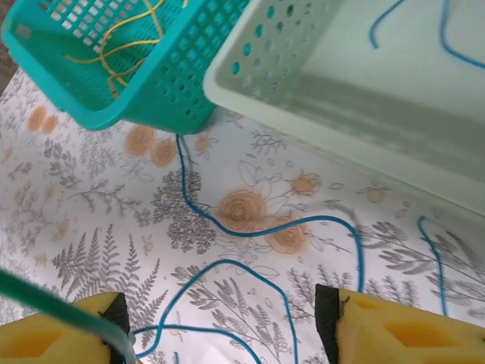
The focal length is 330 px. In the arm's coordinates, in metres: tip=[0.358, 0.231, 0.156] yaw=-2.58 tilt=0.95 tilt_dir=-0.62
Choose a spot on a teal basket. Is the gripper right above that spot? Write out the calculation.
Teal basket: pixel (169, 79)
Where the gripper would land: (223, 306)
Error right in the image ≈ -0.067 m
Error up in the image ≈ 0.152 m
Image right, in the arm's axes = (cos(yaw), sin(yaw)) = (cos(-2.58), sin(-2.58)) = (-0.846, -0.533)
Image up, in the arm's axes = (-sin(yaw), cos(yaw)) = (0.533, -0.846)
Move = error right × image right + error up × image up = -0.067 × (-0.846, -0.533) + 0.152 × (0.533, -0.846) = (0.138, -0.093) m
Target = tip + move = (0.358, 0.231) + (0.138, -0.093) = (0.496, 0.138) m
Length of the move = √(0.138² + (-0.093)²) = 0.166 m
Lined up (within 0.02 m)? 0.166 ≥ 0.02, so no
